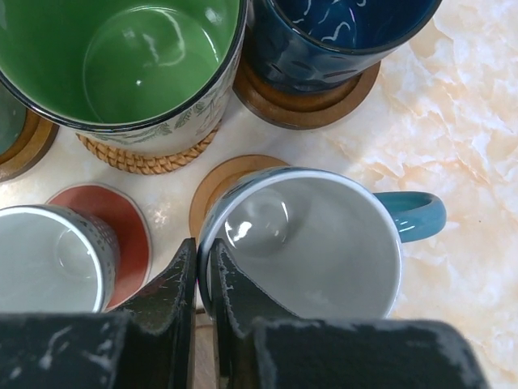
Loading items starting from the right side of the image, is the green-lined cup at (123, 57) loaded after or before the light-blue cup at (309, 243)? -> After
Would choosing the light-blue cup at (309, 243) be an error if the request was for whichever of the light-blue cup at (309, 243) and the green-lined cup at (123, 57) is further right in the image? -> No
